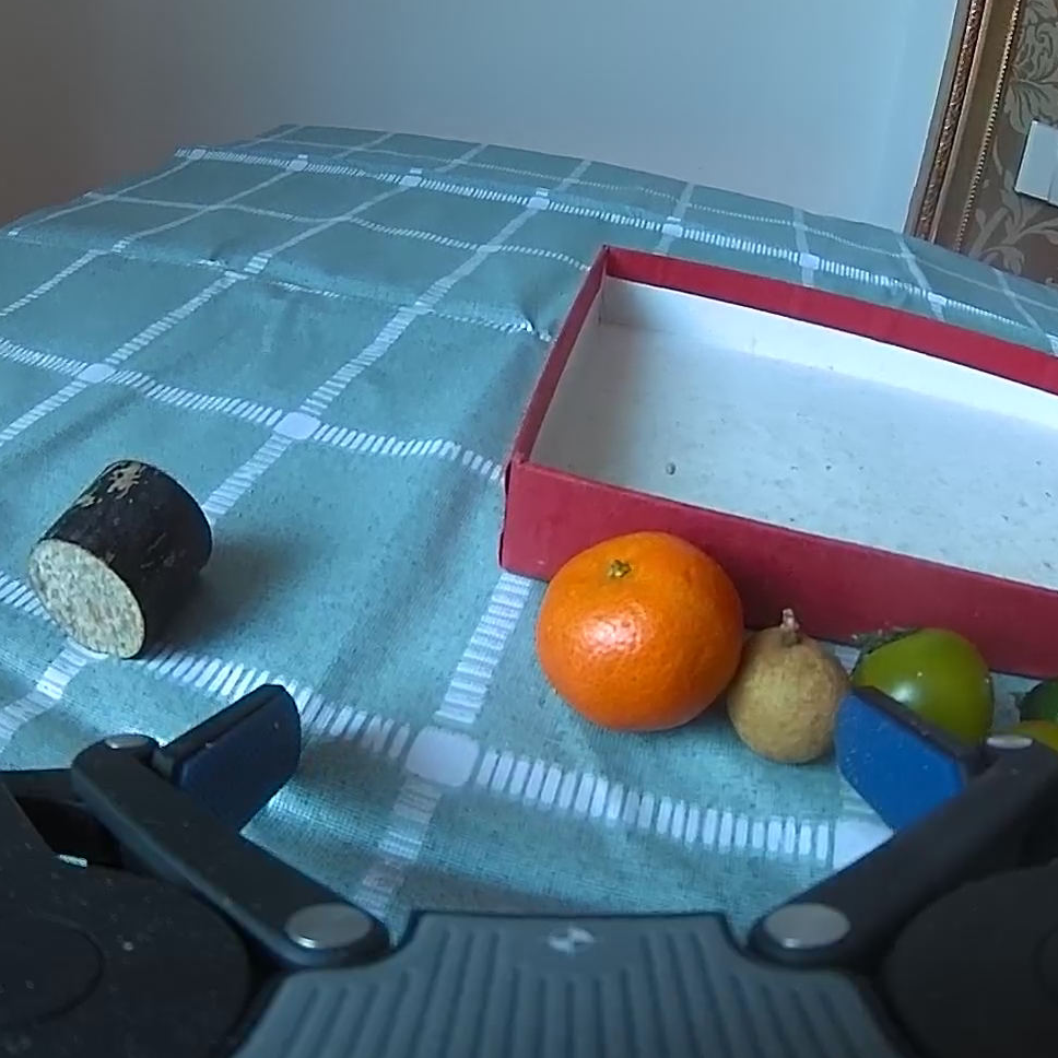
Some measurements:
[request] Suppose a tracker confused the two and placed the green tomato at 930,668 at the small orange at 638,638's location. In the image, is its error toward the left or right?
[reply] Left.
[request] Of the two ends of the x-interval covering the small orange at 638,638 and the green tomato at 930,668, which, left or right, is set by the small orange at 638,638?
[reply] Left.
